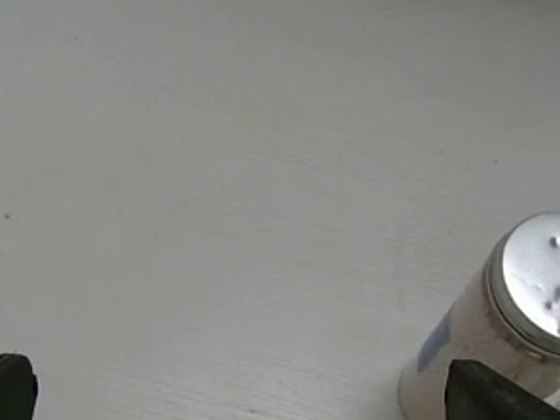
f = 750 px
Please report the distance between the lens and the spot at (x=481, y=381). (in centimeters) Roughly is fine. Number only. 13
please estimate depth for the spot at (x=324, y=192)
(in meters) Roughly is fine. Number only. 0.47
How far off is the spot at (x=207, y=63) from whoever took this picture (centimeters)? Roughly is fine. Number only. 52
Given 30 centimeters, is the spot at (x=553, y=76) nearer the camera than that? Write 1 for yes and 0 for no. 0
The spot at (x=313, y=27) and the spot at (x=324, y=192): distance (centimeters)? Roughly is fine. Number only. 14
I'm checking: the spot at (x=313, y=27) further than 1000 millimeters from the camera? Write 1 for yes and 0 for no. 0
